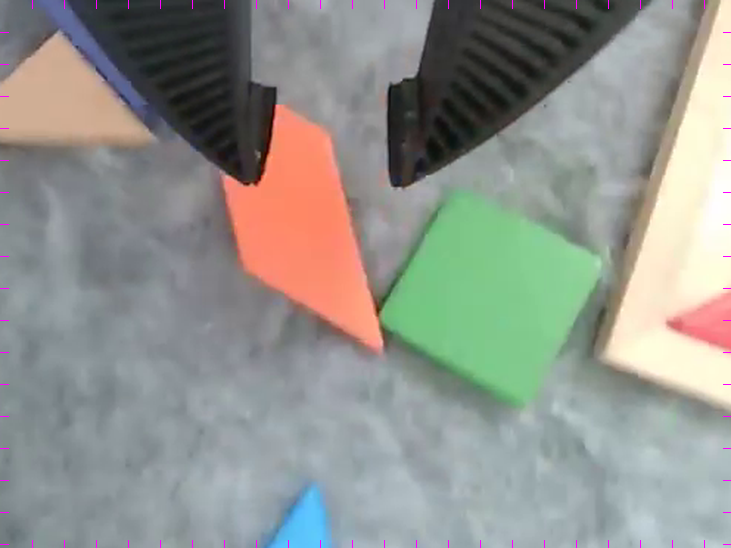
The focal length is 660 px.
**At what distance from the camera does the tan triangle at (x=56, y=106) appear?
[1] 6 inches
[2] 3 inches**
1

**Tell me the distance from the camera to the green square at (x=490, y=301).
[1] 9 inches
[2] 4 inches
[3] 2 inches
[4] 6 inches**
4

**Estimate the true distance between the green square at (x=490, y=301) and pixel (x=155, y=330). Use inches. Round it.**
3 inches

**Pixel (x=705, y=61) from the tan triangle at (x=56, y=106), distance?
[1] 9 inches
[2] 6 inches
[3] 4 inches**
2

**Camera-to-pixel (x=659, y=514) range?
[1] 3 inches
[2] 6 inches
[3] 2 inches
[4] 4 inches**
2

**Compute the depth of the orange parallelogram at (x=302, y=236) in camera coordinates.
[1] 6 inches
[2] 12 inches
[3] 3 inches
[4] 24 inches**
1

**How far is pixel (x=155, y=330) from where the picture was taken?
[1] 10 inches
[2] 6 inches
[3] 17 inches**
2

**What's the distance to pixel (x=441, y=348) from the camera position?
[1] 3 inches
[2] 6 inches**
2

